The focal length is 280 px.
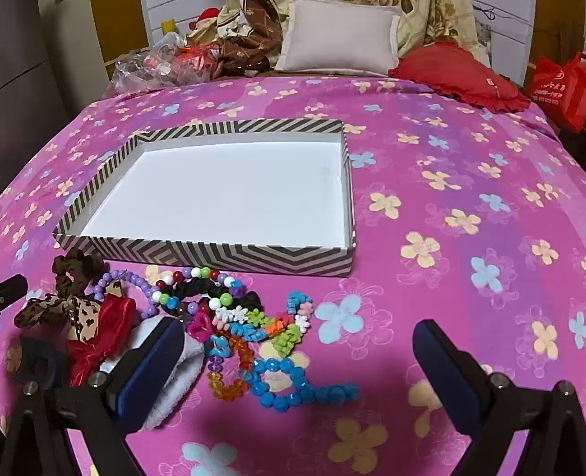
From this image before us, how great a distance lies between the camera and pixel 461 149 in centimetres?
35.9

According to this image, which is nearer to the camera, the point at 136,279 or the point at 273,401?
the point at 273,401

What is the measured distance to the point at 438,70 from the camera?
0.569 m

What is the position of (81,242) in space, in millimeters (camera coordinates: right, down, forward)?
(-224, 5, 229)

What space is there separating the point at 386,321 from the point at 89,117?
0.884 m

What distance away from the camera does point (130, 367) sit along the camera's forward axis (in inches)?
2.76

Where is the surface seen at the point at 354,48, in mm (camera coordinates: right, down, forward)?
(197, -609, 721)

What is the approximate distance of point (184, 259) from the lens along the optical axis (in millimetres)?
224

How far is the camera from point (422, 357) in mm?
92

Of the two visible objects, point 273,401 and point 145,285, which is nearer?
point 273,401

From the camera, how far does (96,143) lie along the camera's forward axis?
487 mm

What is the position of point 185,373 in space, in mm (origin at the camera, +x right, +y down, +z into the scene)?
(-72, 90, 159)

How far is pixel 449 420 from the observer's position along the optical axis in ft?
0.437

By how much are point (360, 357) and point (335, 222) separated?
132 mm

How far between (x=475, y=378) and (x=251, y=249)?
6.56 inches

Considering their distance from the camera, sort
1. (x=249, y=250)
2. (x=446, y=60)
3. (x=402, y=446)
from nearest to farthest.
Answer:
(x=402, y=446) → (x=249, y=250) → (x=446, y=60)

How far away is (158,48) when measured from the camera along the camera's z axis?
79.2cm

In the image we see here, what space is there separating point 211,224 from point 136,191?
0.485ft

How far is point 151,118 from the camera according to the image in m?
0.527

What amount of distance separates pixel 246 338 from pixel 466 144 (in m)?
0.435

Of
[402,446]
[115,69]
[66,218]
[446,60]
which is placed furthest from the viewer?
[115,69]

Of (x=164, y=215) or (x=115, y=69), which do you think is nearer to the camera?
(x=164, y=215)

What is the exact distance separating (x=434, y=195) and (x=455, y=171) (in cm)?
7.4
